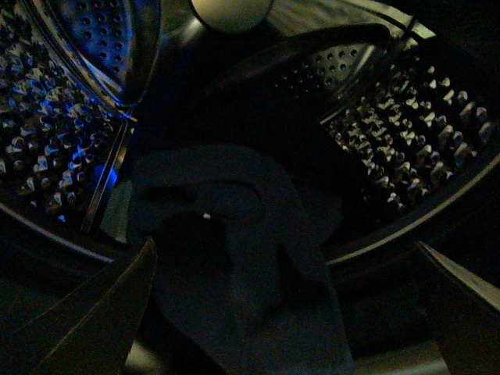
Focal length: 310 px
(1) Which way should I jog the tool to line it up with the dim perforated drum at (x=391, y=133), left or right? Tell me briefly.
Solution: Right, judging by the image.
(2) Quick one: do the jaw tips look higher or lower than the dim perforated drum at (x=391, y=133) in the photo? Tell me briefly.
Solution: The jaw tips are lower in the photo.
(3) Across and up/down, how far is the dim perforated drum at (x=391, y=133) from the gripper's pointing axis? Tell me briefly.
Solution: Shift 18.9 centimeters to the right and 7.6 centimeters down.
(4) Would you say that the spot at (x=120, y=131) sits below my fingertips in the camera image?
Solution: No.
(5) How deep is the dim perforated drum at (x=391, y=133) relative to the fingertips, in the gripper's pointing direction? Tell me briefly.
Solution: Around 33.8 centimeters to go.
